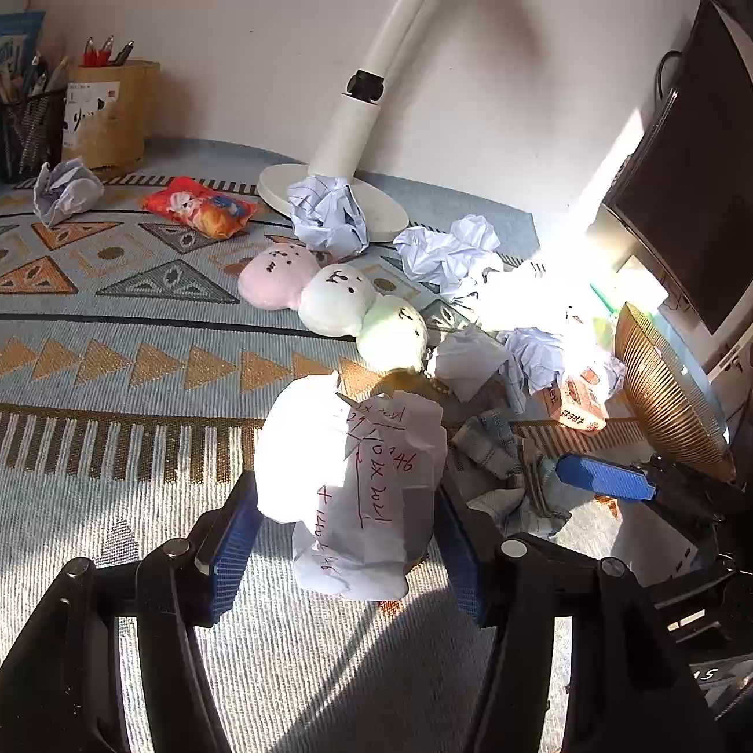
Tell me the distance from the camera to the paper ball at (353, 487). Estimated at 0.087 m.
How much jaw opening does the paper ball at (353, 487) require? It's about 0.051 m across.
